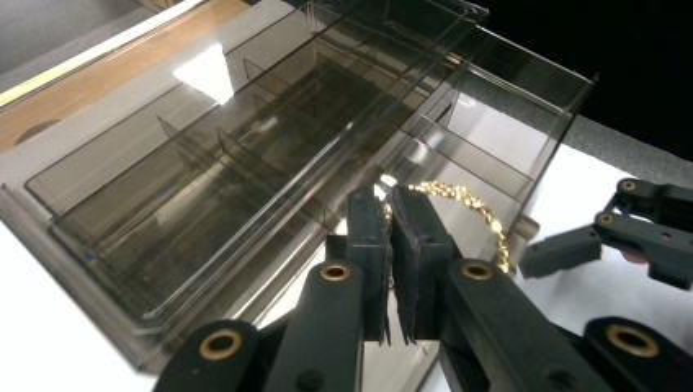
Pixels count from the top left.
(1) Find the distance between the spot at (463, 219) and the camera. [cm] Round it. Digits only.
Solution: 25
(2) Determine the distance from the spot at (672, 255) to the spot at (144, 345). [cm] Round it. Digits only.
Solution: 21
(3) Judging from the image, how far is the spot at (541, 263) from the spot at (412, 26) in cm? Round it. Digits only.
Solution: 16
